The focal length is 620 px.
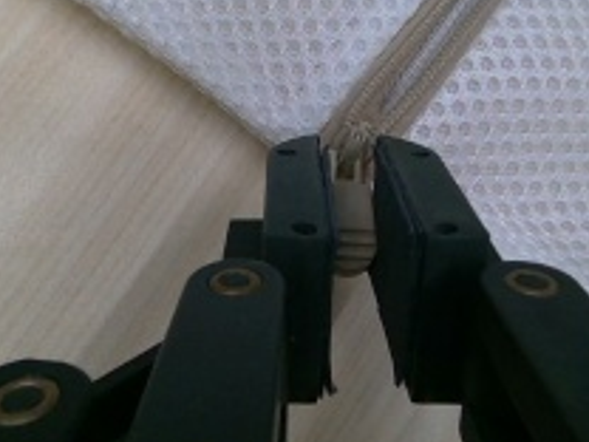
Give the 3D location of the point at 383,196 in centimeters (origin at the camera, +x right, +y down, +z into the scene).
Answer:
(1.4, -0.4, 9.6)

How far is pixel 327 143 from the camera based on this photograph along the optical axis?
0.395ft

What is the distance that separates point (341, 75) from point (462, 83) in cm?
2.5

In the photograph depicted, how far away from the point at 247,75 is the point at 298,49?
12mm

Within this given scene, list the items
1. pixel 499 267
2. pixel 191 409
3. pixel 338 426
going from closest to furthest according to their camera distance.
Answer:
pixel 191 409 → pixel 499 267 → pixel 338 426

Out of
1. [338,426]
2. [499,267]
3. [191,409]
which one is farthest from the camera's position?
[338,426]

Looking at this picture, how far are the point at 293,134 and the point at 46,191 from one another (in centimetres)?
5.1

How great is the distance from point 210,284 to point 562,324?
0.040 m

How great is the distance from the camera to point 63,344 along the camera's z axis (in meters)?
0.120

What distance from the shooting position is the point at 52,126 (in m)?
0.127

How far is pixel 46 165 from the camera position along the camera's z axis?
0.125 m

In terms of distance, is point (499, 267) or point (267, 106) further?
point (267, 106)

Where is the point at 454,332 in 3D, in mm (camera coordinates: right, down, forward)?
(21, 15, 81)

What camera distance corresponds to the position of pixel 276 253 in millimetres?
79

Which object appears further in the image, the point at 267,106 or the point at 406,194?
the point at 267,106

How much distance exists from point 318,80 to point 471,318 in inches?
2.44

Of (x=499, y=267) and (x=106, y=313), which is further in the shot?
(x=106, y=313)

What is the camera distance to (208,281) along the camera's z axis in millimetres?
74

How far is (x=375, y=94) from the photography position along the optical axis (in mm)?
121

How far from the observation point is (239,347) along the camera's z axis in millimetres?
63

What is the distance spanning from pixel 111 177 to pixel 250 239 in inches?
1.92

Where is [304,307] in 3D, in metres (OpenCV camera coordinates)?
(0.001, 0.011, 0.080)

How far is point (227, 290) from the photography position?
0.074 m
